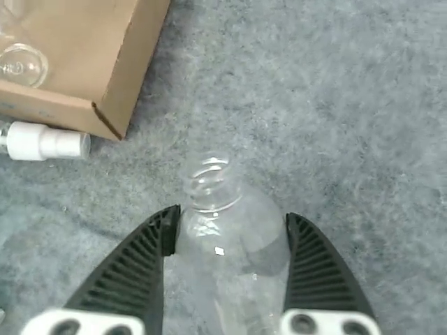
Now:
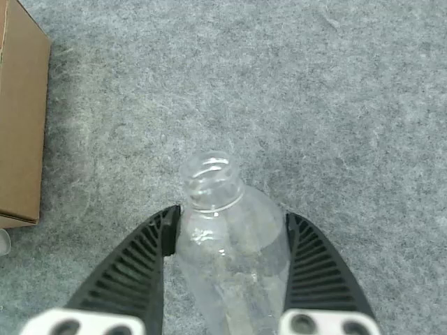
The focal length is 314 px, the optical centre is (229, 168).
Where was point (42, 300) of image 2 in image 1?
[105, 216]
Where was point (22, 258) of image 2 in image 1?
[96, 169]
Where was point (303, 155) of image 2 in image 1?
[405, 175]
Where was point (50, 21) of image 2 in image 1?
out of view
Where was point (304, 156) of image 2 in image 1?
[406, 176]
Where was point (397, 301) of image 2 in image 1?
out of view
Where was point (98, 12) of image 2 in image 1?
out of view
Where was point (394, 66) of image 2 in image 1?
out of view
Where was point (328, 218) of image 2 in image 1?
[408, 247]
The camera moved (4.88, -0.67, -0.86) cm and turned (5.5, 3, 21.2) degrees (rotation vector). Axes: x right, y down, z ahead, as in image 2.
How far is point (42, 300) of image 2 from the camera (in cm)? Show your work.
In image 1: (105, 216)
Lens distortion: small
Corrected for the turn = (105, 216) rotated by (-5.5, -3, -21.2) degrees = (115, 295)
Shift in x = 115 − 42 = 73 px
Pixels from centre = 115 − 229 = -114 px
Depth = (focal length × move right − pixels from centre × move ahead) / shift = (314 × 4.88 − (-114) × (-0.86)) / 73 = (1532.32 − 98.04) / 73 = 1434.28 / 73 = 19.6 cm
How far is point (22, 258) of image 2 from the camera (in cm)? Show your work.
In image 1: (96, 169)
Lens distortion: small
Corrected for the turn = (96, 169) rotated by (-5.5, -3, -21.2) degrees = (90, 252)
Shift in x = 90 − 22 = 68 px
Pixels from centre = 90 − 229 = -139 px
Depth = (focal length × move right − pixels from centre × move ahead) / shift = (314 × 4.88 − (-139) × (-0.86)) / 68 = (1532.32 − 119.54) / 68 = 1412.78 / 68 = 20.8 cm
